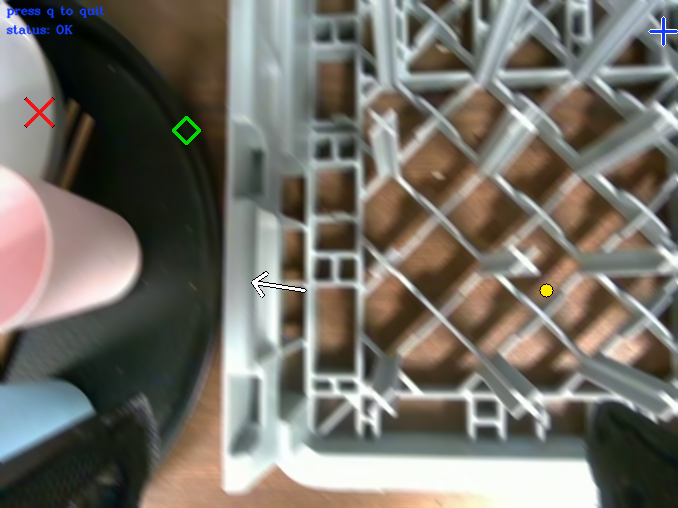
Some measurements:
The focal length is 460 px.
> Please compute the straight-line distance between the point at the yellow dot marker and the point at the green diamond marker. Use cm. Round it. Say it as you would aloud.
Twenty-three centimetres
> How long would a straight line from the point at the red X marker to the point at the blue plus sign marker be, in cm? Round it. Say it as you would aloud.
Thirty-seven centimetres
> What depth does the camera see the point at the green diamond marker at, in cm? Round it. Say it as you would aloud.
Twenty-eight centimetres
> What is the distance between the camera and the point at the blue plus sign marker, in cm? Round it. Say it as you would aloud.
Twenty-four centimetres
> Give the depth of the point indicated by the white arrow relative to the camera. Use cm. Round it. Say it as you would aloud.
Eighteen centimetres
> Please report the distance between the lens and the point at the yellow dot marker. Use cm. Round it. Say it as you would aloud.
Twenty-five centimetres
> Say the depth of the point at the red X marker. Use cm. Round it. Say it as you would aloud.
Thirty centimetres
